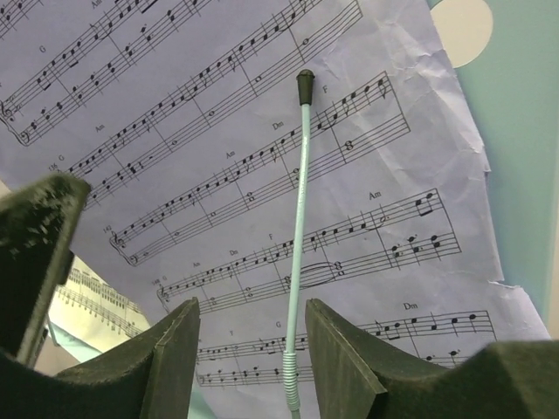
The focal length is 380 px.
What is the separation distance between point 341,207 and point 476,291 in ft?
0.200

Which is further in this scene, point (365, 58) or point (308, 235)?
point (308, 235)

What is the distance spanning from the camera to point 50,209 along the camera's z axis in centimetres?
12.8

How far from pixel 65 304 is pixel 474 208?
31.0cm

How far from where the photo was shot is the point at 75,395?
0.145 feet

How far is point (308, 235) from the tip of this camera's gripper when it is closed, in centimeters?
4.7

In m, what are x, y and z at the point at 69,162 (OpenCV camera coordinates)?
(-0.115, -0.026, 0.201)

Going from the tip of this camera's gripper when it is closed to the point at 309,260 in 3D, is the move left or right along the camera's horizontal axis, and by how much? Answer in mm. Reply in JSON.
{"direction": "right", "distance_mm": 25}

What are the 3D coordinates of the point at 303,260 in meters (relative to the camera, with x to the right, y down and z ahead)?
(0.011, 0.024, 0.182)

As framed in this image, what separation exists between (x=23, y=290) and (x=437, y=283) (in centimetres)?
15.4

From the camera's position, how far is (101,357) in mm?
79

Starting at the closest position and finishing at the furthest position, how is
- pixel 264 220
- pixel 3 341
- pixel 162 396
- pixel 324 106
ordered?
pixel 162 396, pixel 3 341, pixel 324 106, pixel 264 220

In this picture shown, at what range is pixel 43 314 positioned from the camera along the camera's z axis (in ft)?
0.422

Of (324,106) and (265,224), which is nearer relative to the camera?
(324,106)

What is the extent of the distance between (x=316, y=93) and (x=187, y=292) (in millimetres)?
128

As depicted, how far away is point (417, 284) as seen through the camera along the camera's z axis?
156 millimetres

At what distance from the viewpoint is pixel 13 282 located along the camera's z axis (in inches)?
4.92

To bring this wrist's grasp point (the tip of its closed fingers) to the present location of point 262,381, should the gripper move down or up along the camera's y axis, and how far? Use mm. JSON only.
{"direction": "down", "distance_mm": 53}

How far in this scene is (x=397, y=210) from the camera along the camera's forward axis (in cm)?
15.3

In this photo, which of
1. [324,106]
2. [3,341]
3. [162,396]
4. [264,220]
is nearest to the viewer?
[162,396]

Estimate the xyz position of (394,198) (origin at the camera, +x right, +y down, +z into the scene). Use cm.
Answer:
(4.5, -0.4, 15.2)

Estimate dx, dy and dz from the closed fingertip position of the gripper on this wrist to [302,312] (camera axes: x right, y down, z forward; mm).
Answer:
(22, 13, 42)

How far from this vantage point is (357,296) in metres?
0.169

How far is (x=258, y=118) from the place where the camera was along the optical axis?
6.72 inches

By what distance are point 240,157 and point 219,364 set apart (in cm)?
11.5

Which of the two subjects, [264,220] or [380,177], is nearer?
[380,177]
